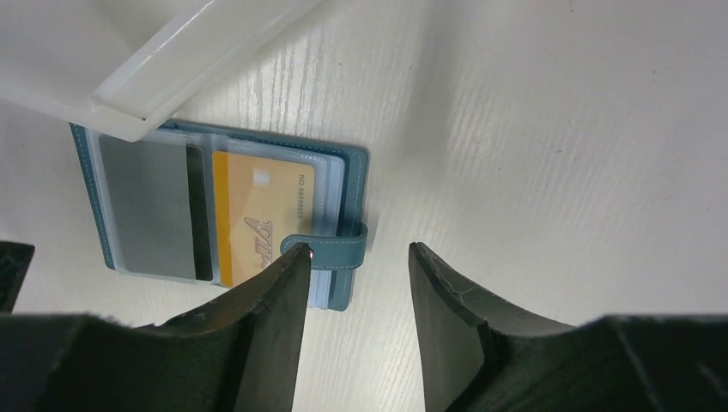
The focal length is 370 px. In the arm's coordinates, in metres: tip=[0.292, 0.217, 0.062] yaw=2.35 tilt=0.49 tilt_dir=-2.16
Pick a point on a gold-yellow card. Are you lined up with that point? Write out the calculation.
Gold-yellow card: at (263, 186)
Going straight down, the gripper lands at: (370, 198)
Error right in the picture ≈ -0.056 m
Error up in the picture ≈ 0.007 m
Picture right, in the arm's axes = (cos(yaw), sin(yaw)) = (cos(2.35), sin(2.35)) = (-0.703, 0.711)
Picture up, in the arm's axes = (-sin(yaw), cos(yaw)) = (-0.711, -0.703)
Move = error right * picture right + error up * picture up = -0.056 * (-0.703, 0.711) + 0.007 * (-0.711, -0.703) = (0.034, -0.045) m
Goal = tip + move = (0.292, 0.217) + (0.034, -0.045) = (0.326, 0.172) m
Length of the move = sqrt(0.034^2 + (-0.045)^2) = 0.056 m
Lined up (within 0.02 m)? 0.056 >= 0.02, so no
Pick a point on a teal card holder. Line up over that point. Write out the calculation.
Teal card holder: at (340, 249)
Going straight down, the gripper lands at: (370, 198)
Error right in the picture ≈ -0.014 m
Error up in the picture ≈ -0.021 m
Picture right, in the arm's axes = (cos(yaw), sin(yaw)) = (cos(2.35), sin(2.35)) = (-0.703, 0.711)
Picture up, in the arm's axes = (-sin(yaw), cos(yaw)) = (-0.711, -0.703)
Move = error right * picture right + error up * picture up = -0.014 * (-0.703, 0.711) + (-0.021) * (-0.711, -0.703) = (0.025, 0.005) m
Goal = tip + move = (0.292, 0.217) + (0.025, 0.005) = (0.317, 0.222) m
Length of the move = sqrt(0.025^2 + 0.005^2) = 0.025 m
Already lined up (within 0.02 m)? 0.025 >= 0.02, so no
